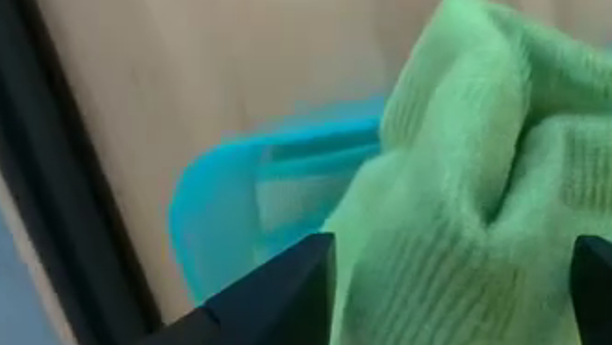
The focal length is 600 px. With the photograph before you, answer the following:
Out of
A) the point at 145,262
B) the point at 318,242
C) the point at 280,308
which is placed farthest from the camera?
the point at 145,262

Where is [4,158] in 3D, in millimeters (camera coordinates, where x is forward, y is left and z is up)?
(203, 92, 5)

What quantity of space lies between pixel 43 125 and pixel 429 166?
0.14m

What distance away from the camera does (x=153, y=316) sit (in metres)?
0.22

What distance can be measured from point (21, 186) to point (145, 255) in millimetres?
44

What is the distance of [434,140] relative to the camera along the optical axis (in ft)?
0.33

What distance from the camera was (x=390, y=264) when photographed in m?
0.10

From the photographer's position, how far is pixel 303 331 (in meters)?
0.08

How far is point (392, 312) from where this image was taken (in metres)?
0.10

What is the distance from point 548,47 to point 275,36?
10.2 centimetres

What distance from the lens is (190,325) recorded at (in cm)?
7.3

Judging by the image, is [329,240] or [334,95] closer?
[329,240]

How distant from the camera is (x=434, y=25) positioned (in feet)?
0.38

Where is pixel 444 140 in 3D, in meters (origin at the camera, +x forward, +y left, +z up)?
(0.100, -0.024, 0.006)

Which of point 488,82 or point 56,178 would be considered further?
point 56,178

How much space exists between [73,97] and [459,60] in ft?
0.47

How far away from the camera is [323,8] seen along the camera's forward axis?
190 millimetres
